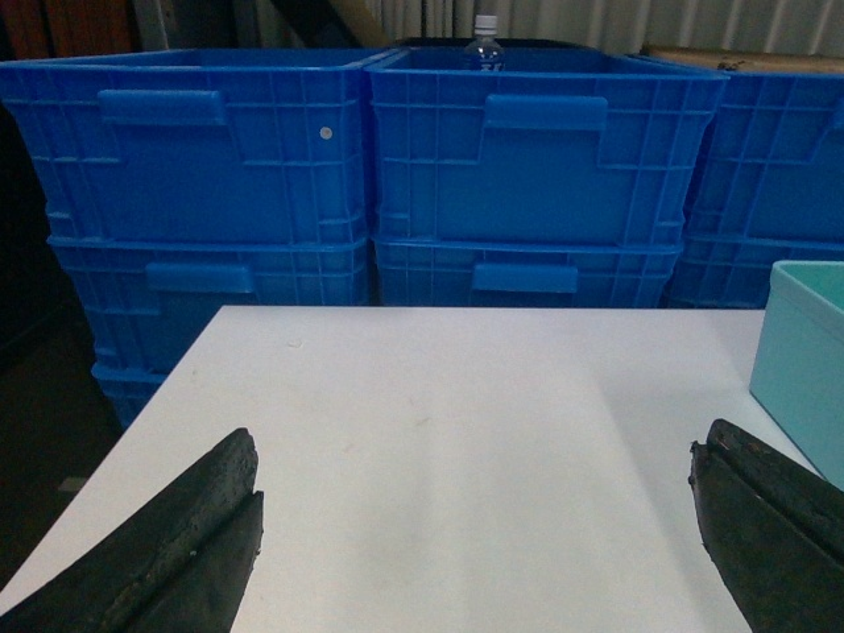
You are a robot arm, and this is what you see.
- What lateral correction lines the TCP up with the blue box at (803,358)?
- Estimate: 9.1 in to the right.
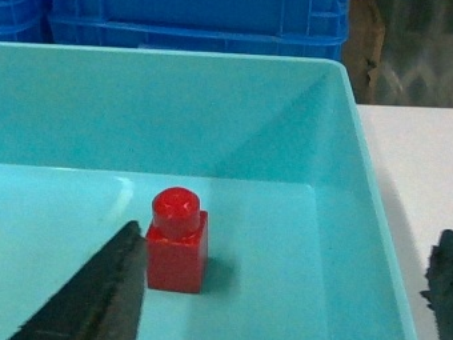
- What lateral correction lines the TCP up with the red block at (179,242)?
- Estimate: 1.7 in to the left.
